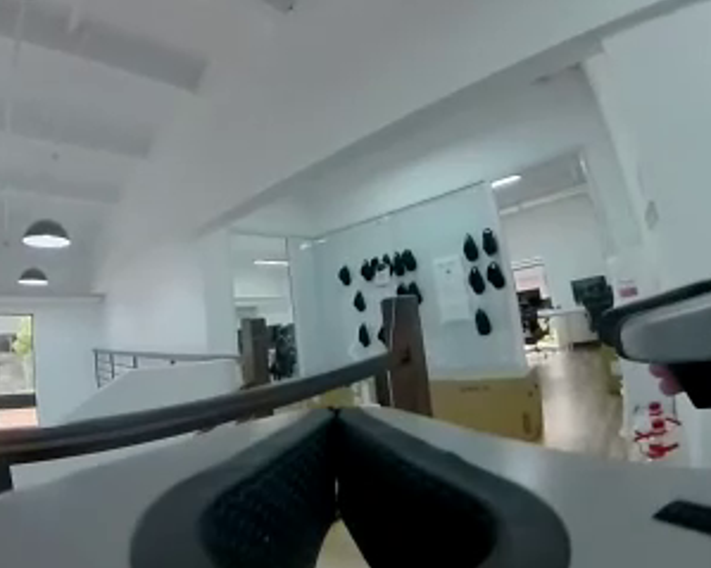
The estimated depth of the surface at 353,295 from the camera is 4407mm.
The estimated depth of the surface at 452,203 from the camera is 3620mm.
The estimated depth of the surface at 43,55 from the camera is 2125mm.
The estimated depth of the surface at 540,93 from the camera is 2969mm.
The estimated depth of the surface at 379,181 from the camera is 4132mm.
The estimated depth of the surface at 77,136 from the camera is 3271mm.
